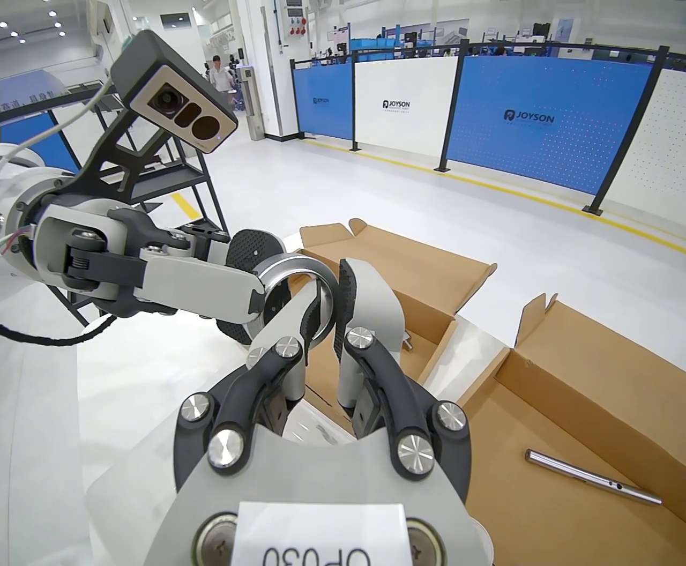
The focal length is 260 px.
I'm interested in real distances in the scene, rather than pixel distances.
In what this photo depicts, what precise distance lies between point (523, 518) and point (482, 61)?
320.4 cm

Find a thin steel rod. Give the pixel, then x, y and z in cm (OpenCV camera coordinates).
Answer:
(592, 476), at (29.7, 22.4, 26.8)

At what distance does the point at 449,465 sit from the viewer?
6.4 centimetres

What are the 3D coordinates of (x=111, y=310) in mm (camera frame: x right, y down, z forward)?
(-111, 15, 129)

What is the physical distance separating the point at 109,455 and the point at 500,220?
241.8cm

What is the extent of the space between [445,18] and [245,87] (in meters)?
2.94

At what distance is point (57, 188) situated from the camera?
0.15 metres

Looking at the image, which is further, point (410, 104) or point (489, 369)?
point (410, 104)

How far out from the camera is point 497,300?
138.7cm

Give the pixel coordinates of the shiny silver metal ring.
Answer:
(293,267)

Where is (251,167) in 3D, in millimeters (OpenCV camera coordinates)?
(-1030, -1389, 3220)

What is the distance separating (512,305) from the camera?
1.36 metres

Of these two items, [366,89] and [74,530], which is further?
[366,89]

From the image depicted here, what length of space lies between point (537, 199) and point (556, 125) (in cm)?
62.2

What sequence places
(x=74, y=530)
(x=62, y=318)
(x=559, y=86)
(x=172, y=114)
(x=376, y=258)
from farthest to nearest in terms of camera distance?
(x=559, y=86) → (x=62, y=318) → (x=74, y=530) → (x=376, y=258) → (x=172, y=114)

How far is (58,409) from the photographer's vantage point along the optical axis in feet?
3.53

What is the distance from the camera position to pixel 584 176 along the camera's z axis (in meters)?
2.04

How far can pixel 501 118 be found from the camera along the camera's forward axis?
7.639 ft

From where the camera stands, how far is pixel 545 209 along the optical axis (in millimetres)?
2083
